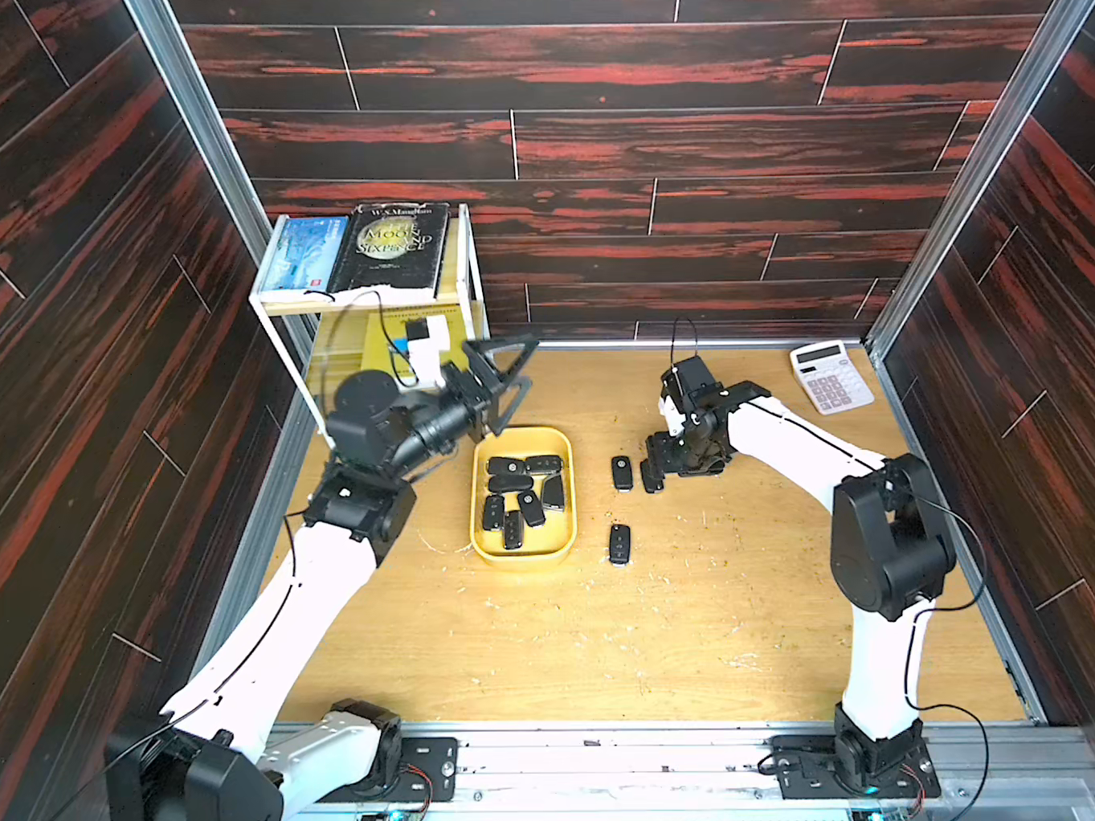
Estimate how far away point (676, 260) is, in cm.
109.0
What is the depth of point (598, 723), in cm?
80.0
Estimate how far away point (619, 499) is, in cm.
100.9
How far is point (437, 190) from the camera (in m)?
0.985
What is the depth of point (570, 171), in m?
0.946
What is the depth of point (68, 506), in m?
0.659
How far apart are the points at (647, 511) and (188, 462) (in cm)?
71.1
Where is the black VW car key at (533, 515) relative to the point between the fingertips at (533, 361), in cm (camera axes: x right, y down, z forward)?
-1.8, 23.1, 30.5
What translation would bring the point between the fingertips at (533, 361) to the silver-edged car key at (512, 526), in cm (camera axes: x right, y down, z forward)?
-4.9, 24.5, 28.5
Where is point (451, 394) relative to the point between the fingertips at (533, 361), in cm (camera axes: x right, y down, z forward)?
-8.1, 3.8, -5.6
